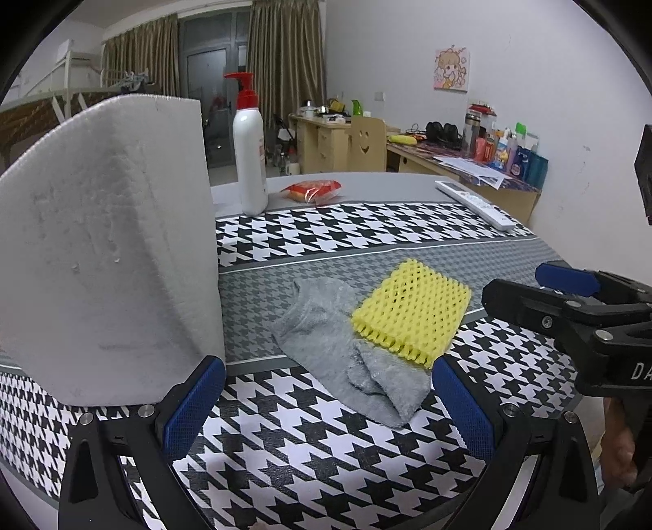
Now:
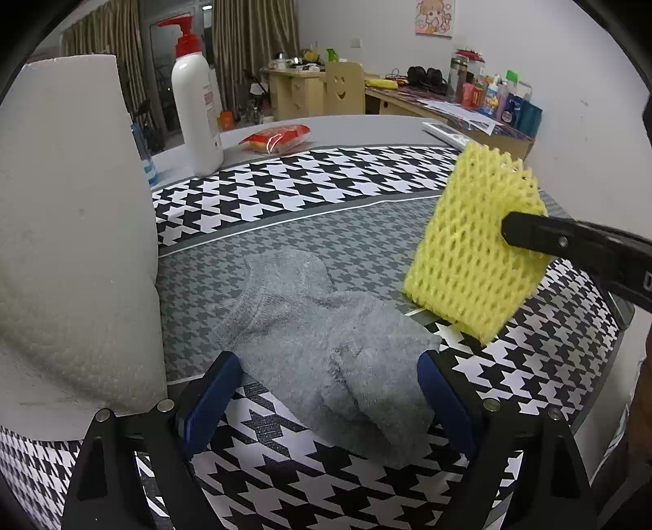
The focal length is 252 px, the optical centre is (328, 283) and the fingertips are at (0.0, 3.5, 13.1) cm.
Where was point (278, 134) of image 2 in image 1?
[315, 187]
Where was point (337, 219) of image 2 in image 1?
[362, 260]
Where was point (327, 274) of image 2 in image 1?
[355, 297]
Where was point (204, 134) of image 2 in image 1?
[256, 181]
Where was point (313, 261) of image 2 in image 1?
[346, 286]
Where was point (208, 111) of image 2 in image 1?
[261, 161]
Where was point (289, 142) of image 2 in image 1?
[324, 195]
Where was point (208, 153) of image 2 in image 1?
[258, 198]
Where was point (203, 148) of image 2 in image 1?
[255, 193]
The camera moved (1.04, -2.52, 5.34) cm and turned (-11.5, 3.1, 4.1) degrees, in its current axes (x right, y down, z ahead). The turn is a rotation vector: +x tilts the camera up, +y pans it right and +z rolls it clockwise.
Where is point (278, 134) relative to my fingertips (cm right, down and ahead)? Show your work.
In image 1: (315, 187)
Lens distortion: too large to triangulate
Estimated depth ≈ 25.6 cm
Right of the camera ≈ -5.9 cm
Down from the camera ≈ -17.6 cm
From the fingertips = (right, down, depth) - fingertips = (-5.9, -17.6, 25.6) - (0.0, 3.5, 13.1) = (-5.9, -21.1, 12.5) cm
Is that point where the fingertips would close? no
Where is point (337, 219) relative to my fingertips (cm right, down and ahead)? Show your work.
In image 1: (362, 260)
Lens distortion: too large to triangulate
Estimated depth ≈ 19.0 cm
Right of the camera ≈ 0.7 cm
Down from the camera ≈ -5.0 cm
From the fingertips = (right, down, depth) - fingertips = (0.7, -5.0, 19.0) - (0.0, 3.5, 13.1) = (0.7, -8.5, 5.9) cm
Is that point where the fingertips would close? no
